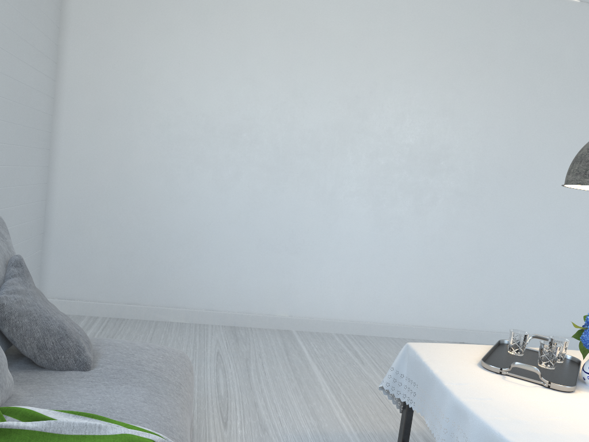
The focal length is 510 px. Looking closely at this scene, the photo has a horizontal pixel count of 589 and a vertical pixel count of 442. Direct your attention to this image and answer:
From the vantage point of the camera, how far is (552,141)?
5.32 meters

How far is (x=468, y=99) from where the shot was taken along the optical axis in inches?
201

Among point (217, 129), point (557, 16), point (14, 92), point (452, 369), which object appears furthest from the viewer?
point (557, 16)

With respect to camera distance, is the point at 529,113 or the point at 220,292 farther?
the point at 529,113

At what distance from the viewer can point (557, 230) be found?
5449mm

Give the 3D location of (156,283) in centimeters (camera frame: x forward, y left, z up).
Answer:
(476, 129, -50)

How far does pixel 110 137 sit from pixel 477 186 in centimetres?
360

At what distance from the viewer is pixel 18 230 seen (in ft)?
12.8

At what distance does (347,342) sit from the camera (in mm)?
4858

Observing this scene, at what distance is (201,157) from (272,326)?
1.76 metres

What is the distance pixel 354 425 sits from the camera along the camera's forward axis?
10.4 ft

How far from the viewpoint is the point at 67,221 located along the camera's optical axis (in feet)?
15.0

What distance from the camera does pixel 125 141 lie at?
180 inches

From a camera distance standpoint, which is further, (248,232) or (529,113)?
(529,113)

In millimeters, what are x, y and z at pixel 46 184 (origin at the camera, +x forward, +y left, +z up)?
(4474, 2177, 402)

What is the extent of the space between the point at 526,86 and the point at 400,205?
1785mm

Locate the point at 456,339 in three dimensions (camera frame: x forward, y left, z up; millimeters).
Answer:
(5359, -1701, -1145)

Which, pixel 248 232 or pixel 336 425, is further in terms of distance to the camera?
pixel 248 232

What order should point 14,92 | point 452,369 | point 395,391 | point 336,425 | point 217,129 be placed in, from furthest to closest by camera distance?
point 217,129, point 14,92, point 336,425, point 395,391, point 452,369

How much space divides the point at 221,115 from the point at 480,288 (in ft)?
10.4

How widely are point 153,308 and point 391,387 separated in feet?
9.48

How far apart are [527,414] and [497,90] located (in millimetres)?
4048

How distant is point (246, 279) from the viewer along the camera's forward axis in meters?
4.91
